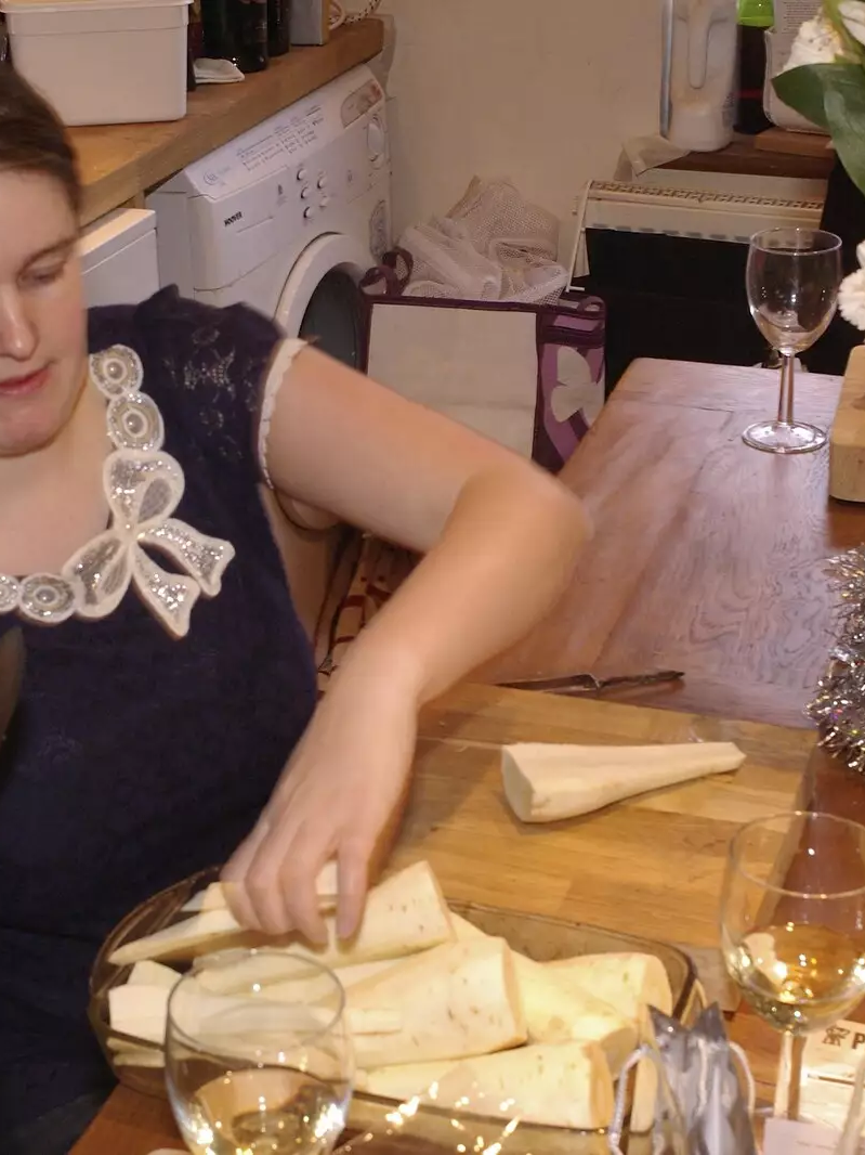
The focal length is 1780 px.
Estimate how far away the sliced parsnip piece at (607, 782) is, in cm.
120.0
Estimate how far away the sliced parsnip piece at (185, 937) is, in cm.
97.9
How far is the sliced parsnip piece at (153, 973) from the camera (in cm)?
93.6
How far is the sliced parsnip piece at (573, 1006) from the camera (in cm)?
90.6
